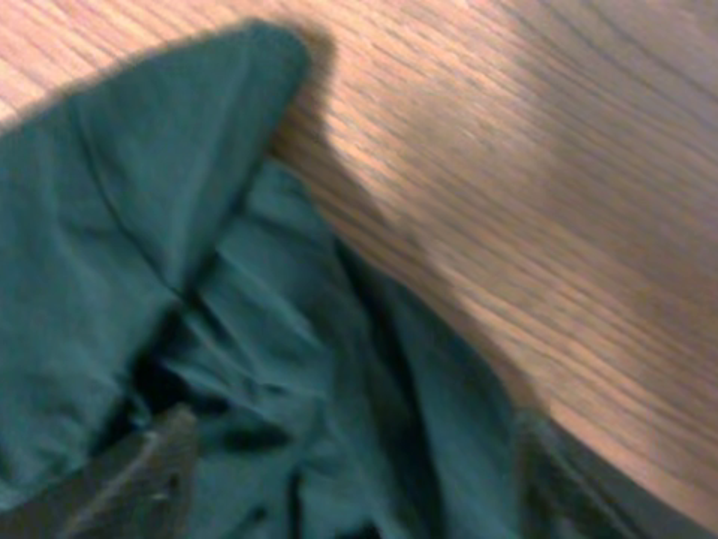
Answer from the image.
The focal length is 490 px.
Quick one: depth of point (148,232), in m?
Its depth is about 0.183 meters.

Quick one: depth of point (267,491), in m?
Its depth is about 0.183 meters.

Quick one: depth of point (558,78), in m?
Its depth is about 0.201 meters.

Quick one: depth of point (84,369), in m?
Its depth is about 0.182 meters.

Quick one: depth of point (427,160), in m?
Its depth is about 0.196 meters.

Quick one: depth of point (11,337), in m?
Its depth is about 0.183 meters.

